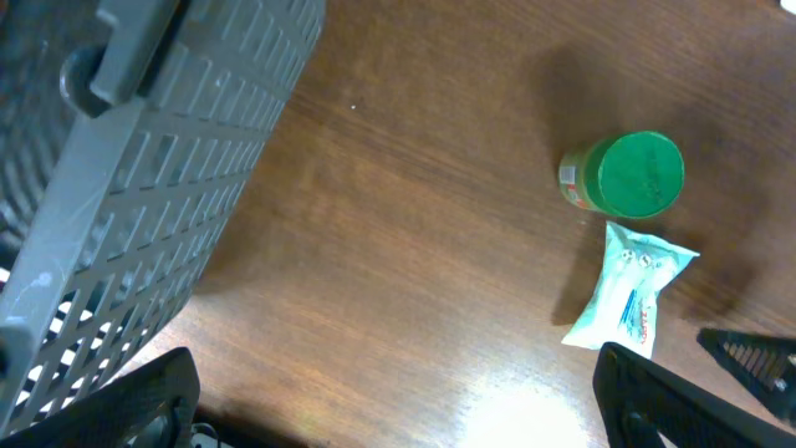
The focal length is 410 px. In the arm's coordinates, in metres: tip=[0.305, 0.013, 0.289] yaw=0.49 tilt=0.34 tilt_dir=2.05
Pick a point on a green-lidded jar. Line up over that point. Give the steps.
Green-lidded jar: at (623, 176)
Where the gripper would land: (398, 225)
Gap right in the picture: about 0.171 m
Gap up in the picture: about 0.048 m
Picture right, in the arm's axes = (cos(yaw), sin(yaw)) = (cos(0.49), sin(0.49)) = (0.882, 0.471)
Picture up, in the arm's axes = (-sin(yaw), cos(yaw)) = (-0.471, 0.882)
Move = gap right * picture right + gap up * picture up = 0.171 * (0.882, 0.471) + 0.048 * (-0.471, 0.882) = (0.128, 0.123) m
New position = tip + move = (0.305, 0.013) + (0.128, 0.123) = (0.433, 0.136) m
Length of the move = sqrt(0.128^2 + 0.123^2) = 0.178 m
Lined up before moving (within 0.02 m)? 0.178 >= 0.02, so no
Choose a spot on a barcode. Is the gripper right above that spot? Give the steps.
Barcode: at (567, 169)
Where the gripper would land: (398, 225)
Gap right in the picture: about 0.151 m
Gap up in the picture: about 0.054 m
Picture right, in the arm's axes = (cos(yaw), sin(yaw)) = (cos(0.49), sin(0.49)) = (0.882, 0.471)
Picture up, in the arm's axes = (-sin(yaw), cos(yaw)) = (-0.471, 0.882)
Move = gap right * picture right + gap up * picture up = 0.151 * (0.882, 0.471) + 0.054 * (-0.471, 0.882) = (0.108, 0.119) m
New position = tip + move = (0.305, 0.013) + (0.108, 0.119) = (0.413, 0.132) m
Length of the move = sqrt(0.108^2 + 0.119^2) = 0.161 m
Lined up (within 0.02 m)? 0.161 >= 0.02, so no
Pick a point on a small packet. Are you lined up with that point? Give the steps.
Small packet: at (644, 261)
Where the gripper would land: (398, 225)
Gap right in the picture: about 0.219 m
Gap up in the picture: about -0.027 m
Picture right, in the arm's axes = (cos(yaw), sin(yaw)) = (cos(0.49), sin(0.49)) = (0.882, 0.471)
Picture up, in the arm's axes = (-sin(yaw), cos(yaw)) = (-0.471, 0.882)
Move = gap right * picture right + gap up * picture up = 0.219 * (0.882, 0.471) + (-0.027) * (-0.471, 0.882) = (0.206, 0.079) m
New position = tip + move = (0.305, 0.013) + (0.206, 0.079) = (0.511, 0.092) m
Length of the move = sqrt(0.206^2 + 0.079^2) = 0.221 m
Lined up (within 0.02 m)? 0.221 >= 0.02, so no
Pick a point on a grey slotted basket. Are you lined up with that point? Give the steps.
Grey slotted basket: at (158, 159)
Where the gripper would land: (398, 225)
Gap right in the picture: about -0.109 m
Gap up in the picture: about 0.053 m
Picture right, in the arm's axes = (cos(yaw), sin(yaw)) = (cos(0.49), sin(0.49)) = (0.882, 0.471)
Picture up, in the arm's axes = (-sin(yaw), cos(yaw)) = (-0.471, 0.882)
Move = gap right * picture right + gap up * picture up = -0.109 * (0.882, 0.471) + 0.053 * (-0.471, 0.882) = (-0.121, -0.005) m
New position = tip + move = (0.305, 0.013) + (-0.121, -0.005) = (0.184, 0.008) m
Length of the move = sqrt((-0.121)^2 + (-0.005)^2) = 0.121 m
Lined up (within 0.02 m)? 0.121 >= 0.02, so no
